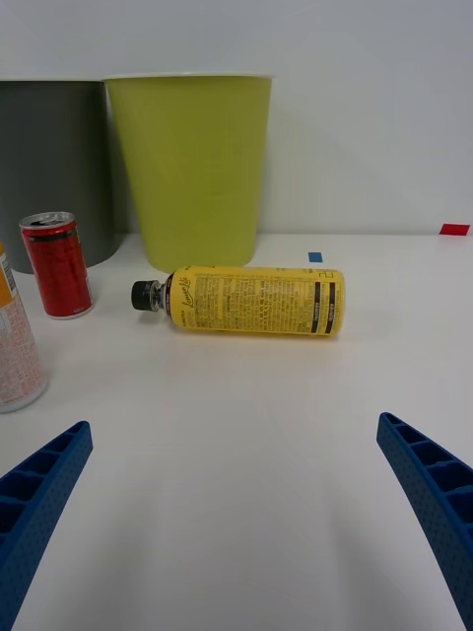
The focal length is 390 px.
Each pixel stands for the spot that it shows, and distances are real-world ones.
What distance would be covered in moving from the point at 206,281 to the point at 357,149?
379mm

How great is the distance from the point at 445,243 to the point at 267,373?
0.444 m

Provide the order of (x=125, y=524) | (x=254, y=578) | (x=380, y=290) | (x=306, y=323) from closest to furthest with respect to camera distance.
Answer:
(x=254, y=578) < (x=125, y=524) < (x=306, y=323) < (x=380, y=290)

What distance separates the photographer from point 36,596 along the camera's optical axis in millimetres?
192

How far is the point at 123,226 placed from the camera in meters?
0.655

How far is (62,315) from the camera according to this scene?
1.370ft

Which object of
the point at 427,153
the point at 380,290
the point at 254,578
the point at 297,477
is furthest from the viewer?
the point at 427,153

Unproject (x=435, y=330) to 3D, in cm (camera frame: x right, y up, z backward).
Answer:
(20.6, -1.5, -39.7)

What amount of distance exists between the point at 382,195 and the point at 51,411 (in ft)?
1.860

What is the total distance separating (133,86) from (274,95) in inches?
9.47

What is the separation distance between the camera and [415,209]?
63.1 cm

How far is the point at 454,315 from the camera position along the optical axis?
1.389ft

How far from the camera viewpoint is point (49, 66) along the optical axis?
54.4 cm

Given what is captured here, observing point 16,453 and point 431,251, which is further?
point 431,251

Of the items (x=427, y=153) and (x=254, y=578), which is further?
(x=427, y=153)

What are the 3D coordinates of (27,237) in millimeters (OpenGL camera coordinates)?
(-203, 77, -375)

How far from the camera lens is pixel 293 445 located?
272 mm

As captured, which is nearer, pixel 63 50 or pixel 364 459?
pixel 364 459

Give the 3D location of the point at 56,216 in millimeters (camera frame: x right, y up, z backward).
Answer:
(-187, 105, -403)

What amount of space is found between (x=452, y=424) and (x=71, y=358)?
32.8 centimetres

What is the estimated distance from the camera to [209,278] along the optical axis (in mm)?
366

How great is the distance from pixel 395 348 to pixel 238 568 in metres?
0.248

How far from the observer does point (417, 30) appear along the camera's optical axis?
1.659 ft
